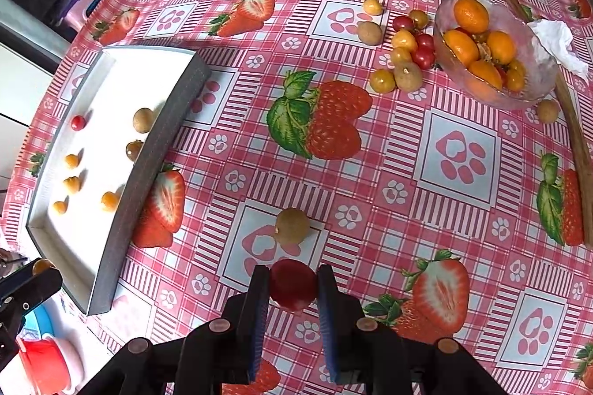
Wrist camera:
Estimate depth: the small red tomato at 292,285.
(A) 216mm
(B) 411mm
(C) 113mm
C
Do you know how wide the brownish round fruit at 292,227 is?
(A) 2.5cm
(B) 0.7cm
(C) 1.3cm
A
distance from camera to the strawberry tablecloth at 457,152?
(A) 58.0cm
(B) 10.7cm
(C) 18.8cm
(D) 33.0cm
C
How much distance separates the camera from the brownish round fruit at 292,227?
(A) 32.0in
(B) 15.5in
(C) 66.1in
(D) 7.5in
D
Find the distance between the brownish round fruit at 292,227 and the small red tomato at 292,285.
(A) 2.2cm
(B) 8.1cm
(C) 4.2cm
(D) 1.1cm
B
